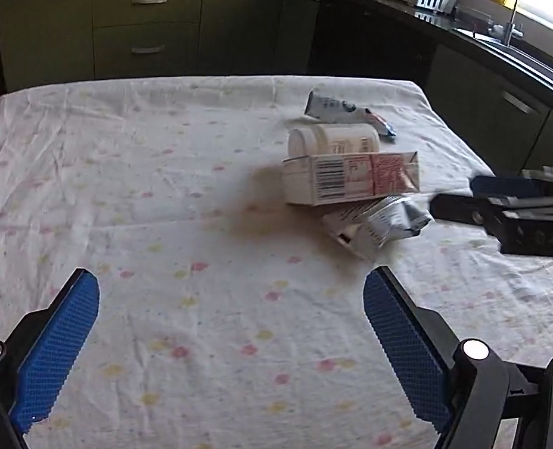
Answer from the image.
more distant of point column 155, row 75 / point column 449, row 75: point column 155, row 75
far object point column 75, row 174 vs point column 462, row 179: point column 462, row 179
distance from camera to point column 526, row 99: 74.0 centimeters
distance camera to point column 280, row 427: 18.1 centimeters
